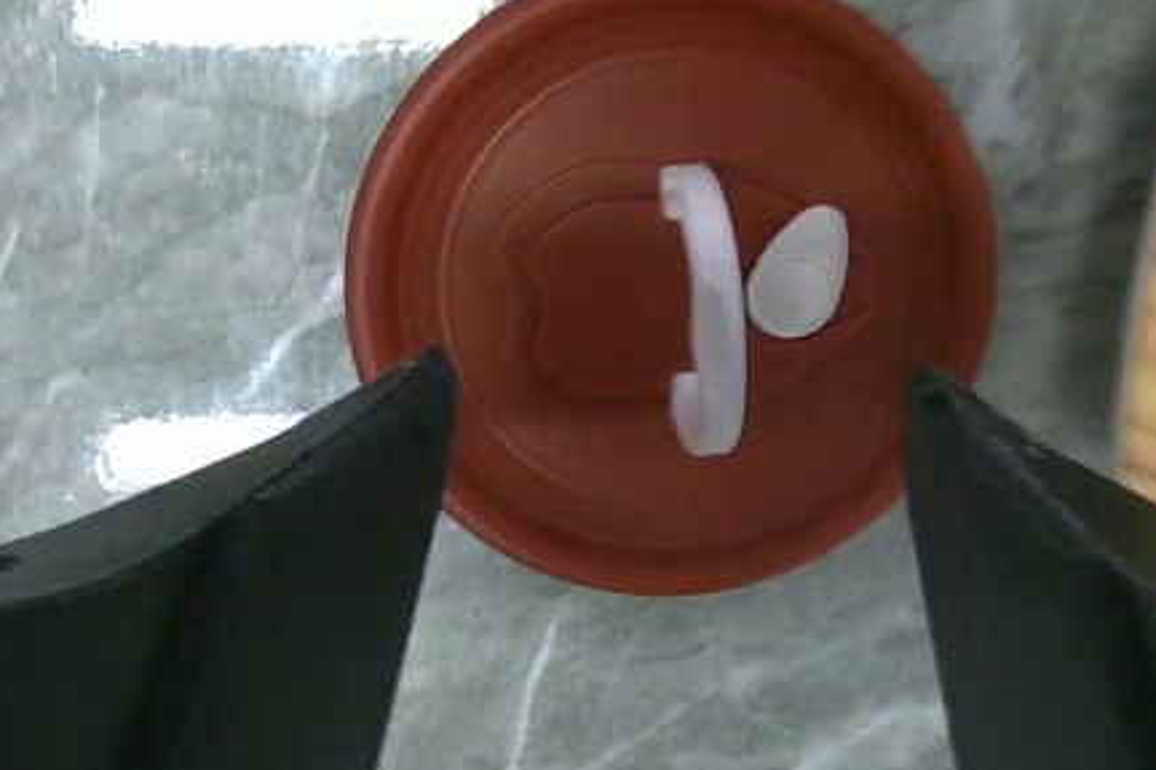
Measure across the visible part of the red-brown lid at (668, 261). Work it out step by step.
Physical size: about 11.3 cm
Edges: (506, 4), (845, 539)
Size in pixels = sqrt((845 - 506)^2 + (539 - 4)^2) = 633 px
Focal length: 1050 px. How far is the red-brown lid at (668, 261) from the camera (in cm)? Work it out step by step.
Distance from the camera = focal length * physical size / size in pixels = 1050 * 11.3 / 633 = 18.7 cm
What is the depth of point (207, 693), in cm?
8.0
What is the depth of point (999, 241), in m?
0.206
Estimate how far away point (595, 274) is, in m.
0.178
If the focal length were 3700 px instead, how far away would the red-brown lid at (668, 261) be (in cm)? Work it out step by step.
Distance from the camera = focal length * physical size / size in pixels = 3700 * 11.3 / 633 = 66.1 cm
